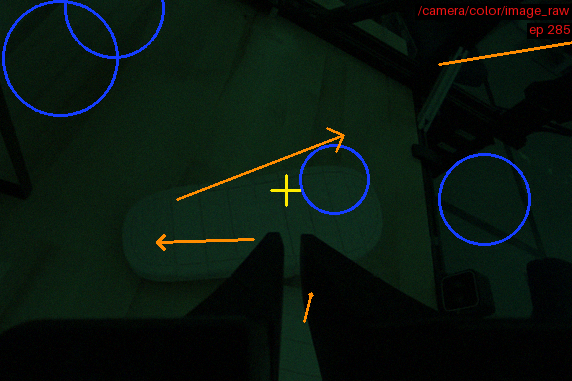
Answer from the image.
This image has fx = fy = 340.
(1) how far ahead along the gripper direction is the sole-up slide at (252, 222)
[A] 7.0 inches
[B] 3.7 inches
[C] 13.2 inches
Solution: A
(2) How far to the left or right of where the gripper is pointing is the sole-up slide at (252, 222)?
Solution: left: 0.7 inches
